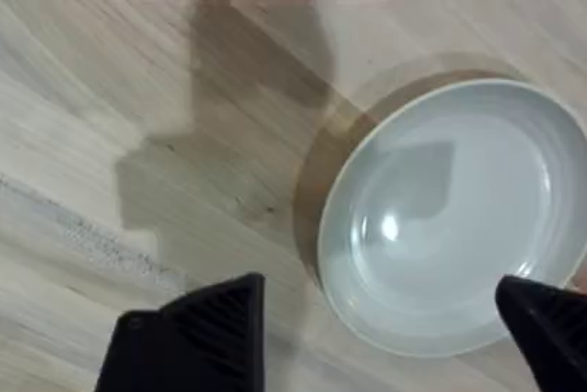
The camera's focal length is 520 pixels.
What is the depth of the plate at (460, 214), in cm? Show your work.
True size ≈ 18.4 cm
Edge pixels: (339, 318), (572, 116)
Size in the image = sqrt((572 - 339)^2 + (318 - 116)^2) = 308 px
Depth = focal length * true size / size in the image = 520 * 18.4 / 308 = 31.1 cm
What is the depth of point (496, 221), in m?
0.34
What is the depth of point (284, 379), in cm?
36.5
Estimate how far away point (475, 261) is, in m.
0.35
